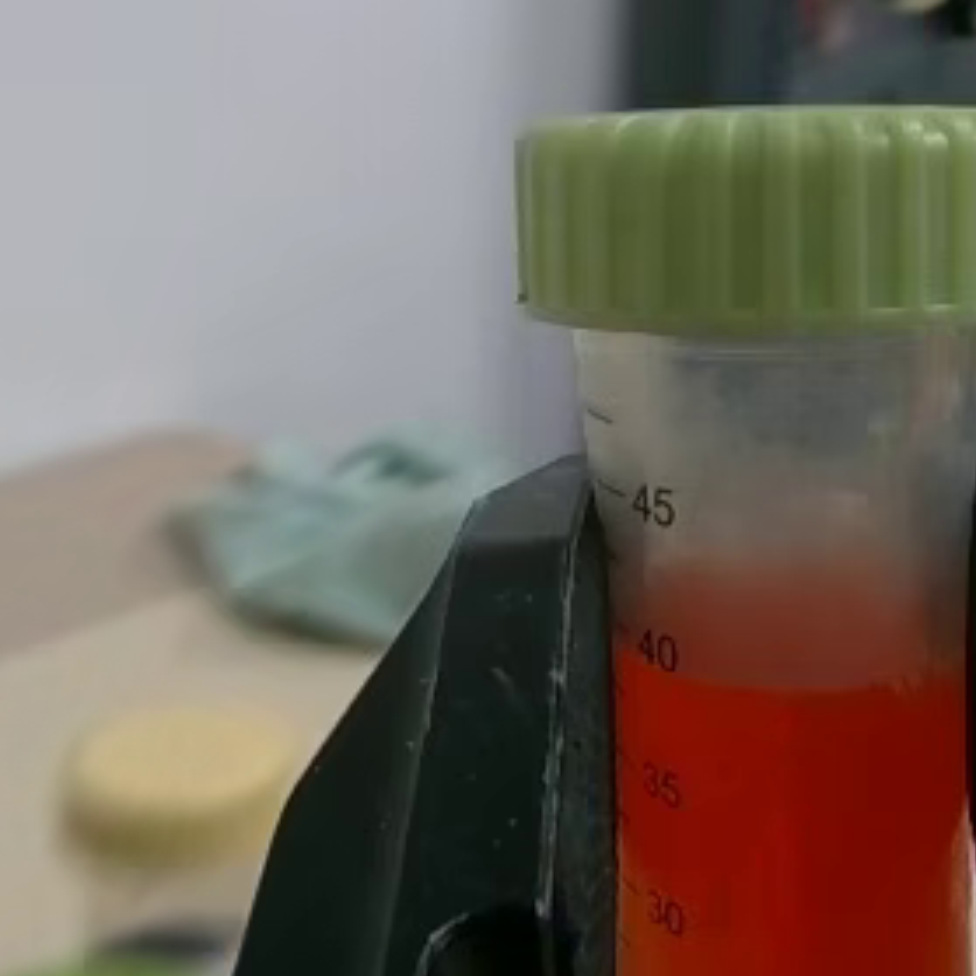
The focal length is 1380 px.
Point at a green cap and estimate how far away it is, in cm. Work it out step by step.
Location: (718, 222)
Edge pixels: (787, 110), (787, 334)
Apparent size = 334 - 110 = 224 px
Actual size: about 1.2 cm
Depth = focal length * actual size / apparent size = 1380 * 1.2 / 224 = 7.4 cm
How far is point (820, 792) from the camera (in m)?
0.086
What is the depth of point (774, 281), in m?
0.073
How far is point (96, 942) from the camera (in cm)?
20.5
